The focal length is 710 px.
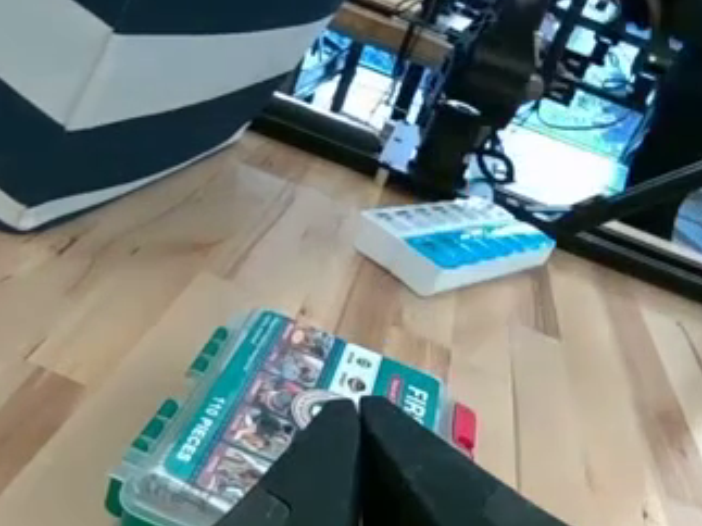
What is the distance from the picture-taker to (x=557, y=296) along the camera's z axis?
26.32 inches

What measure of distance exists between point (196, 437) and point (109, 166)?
25.4 cm

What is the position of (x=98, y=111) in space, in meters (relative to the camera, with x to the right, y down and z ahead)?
(-0.144, -0.086, 0.398)

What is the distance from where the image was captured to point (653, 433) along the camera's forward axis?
0.504m

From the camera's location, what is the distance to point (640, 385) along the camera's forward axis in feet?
1.842

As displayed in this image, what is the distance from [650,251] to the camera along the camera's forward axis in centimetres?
81.3

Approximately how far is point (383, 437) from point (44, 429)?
0.268 meters

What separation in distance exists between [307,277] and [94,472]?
10.06 inches

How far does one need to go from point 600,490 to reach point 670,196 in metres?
0.431

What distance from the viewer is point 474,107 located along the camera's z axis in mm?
713

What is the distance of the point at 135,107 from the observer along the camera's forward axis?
0.427 metres

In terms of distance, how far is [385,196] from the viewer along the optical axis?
74.7 centimetres

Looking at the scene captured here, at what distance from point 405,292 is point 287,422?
277mm

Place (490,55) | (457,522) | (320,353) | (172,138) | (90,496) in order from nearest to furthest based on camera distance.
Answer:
(457,522), (90,496), (320,353), (172,138), (490,55)

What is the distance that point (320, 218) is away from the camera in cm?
63.1

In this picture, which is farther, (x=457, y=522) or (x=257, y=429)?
(x=257, y=429)

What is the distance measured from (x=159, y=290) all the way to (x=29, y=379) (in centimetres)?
12.2

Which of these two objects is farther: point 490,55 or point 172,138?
point 490,55

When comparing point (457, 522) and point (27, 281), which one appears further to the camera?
point (27, 281)

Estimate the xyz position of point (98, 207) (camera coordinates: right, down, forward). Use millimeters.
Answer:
(-186, -40, 508)

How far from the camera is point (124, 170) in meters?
0.486

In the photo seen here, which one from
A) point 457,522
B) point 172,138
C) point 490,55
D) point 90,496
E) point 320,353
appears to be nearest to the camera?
point 457,522

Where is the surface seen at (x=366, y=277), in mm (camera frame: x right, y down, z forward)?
(11, 12, 560)
